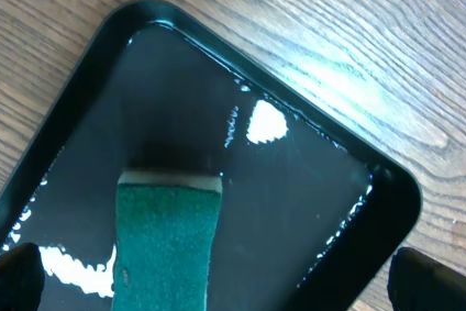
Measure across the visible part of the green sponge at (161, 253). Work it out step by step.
True size ≈ 4.8 cm
Edge pixels: (118, 252), (209, 256)
Size in pixels = √((209 − 118)² + (256 − 252)²) = 91 px
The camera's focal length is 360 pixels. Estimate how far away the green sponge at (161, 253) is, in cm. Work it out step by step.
Distance from the camera = focal length × true size ÷ size in pixels = 360 × 4.8 ÷ 91 = 19.0 cm
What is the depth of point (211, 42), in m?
0.190
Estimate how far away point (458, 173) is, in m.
0.231
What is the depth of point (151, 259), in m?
0.189
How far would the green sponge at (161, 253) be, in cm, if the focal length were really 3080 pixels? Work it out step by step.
Distance from the camera = focal length × true size ÷ size in pixels = 3080 × 4.8 ÷ 91 = 162.5 cm
